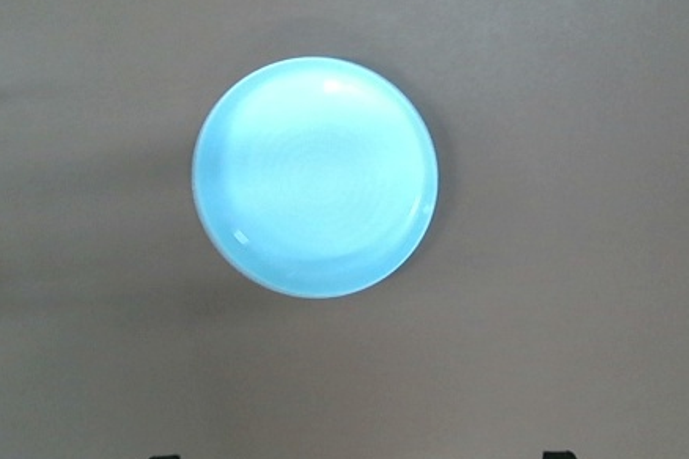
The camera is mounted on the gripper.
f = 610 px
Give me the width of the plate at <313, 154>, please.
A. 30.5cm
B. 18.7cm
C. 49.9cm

B.

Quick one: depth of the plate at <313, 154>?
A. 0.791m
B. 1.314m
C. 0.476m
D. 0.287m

C.

